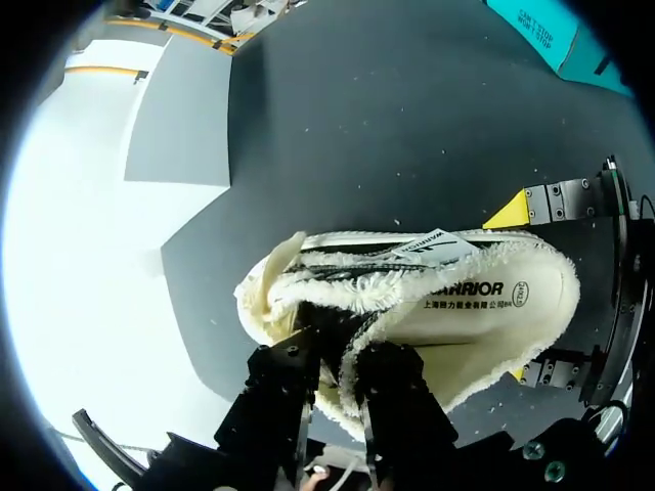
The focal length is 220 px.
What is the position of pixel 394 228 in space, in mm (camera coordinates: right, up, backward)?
(46, 17, -157)

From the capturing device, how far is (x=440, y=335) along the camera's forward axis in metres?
0.124

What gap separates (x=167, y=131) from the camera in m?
0.160

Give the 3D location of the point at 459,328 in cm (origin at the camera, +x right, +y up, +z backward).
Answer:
(8.2, -5.1, -11.8)

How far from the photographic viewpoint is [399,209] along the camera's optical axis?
0.504 feet

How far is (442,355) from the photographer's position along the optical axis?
11.7cm

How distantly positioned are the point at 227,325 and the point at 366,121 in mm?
318

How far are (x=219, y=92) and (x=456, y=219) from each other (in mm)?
351

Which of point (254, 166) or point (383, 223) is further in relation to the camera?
point (254, 166)

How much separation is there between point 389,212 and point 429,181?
3.9 centimetres

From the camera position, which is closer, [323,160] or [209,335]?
[323,160]

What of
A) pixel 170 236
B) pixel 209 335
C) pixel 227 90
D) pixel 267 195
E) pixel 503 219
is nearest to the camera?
pixel 503 219

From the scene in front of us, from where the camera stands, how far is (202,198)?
0.246 m

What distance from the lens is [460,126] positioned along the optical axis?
122 mm

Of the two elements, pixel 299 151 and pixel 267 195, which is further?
pixel 267 195

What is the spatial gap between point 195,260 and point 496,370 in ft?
1.328

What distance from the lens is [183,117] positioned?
0.584ft

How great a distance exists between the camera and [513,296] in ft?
0.323

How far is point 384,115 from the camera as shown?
0.148m

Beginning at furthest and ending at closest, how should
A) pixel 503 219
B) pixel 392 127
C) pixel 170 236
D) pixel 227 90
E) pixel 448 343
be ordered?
pixel 170 236 → pixel 227 90 → pixel 392 127 → pixel 448 343 → pixel 503 219

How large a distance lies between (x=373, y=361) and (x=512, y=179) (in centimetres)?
15.0

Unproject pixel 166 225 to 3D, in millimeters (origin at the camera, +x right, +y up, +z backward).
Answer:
(-286, 44, -288)

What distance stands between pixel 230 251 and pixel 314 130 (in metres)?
0.178
